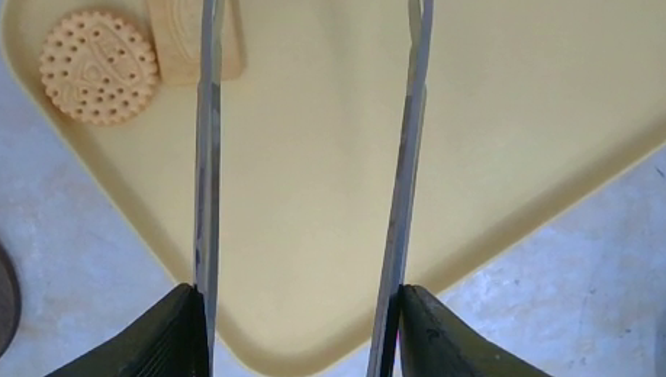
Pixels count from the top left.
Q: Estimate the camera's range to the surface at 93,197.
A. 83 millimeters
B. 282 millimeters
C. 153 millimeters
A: B. 282 millimeters
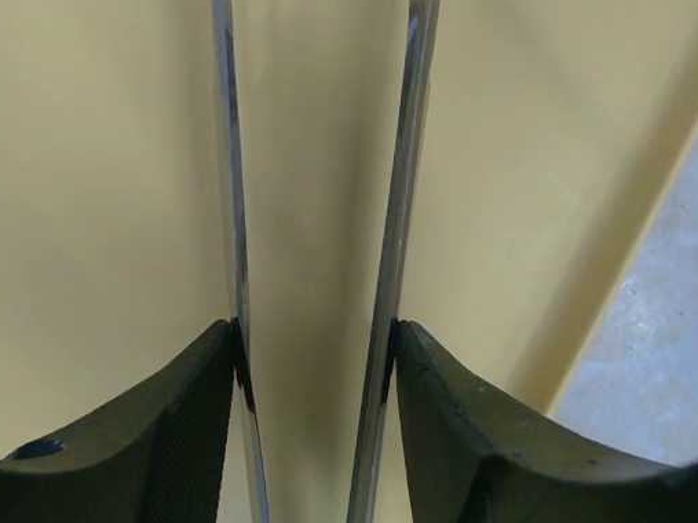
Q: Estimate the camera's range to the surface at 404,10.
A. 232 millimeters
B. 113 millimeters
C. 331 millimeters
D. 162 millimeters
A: D. 162 millimeters
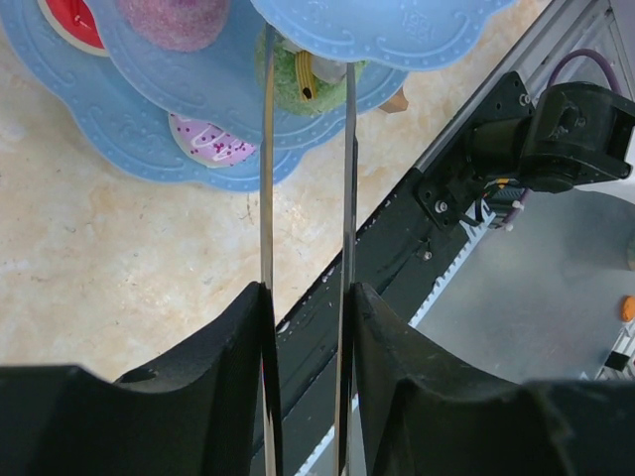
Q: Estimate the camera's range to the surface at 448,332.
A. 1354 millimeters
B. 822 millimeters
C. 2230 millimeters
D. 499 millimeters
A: D. 499 millimeters
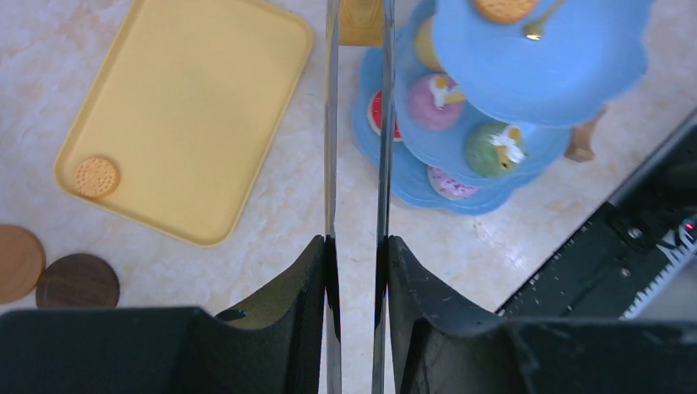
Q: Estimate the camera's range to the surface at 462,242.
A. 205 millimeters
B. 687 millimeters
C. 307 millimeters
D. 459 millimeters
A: D. 459 millimeters
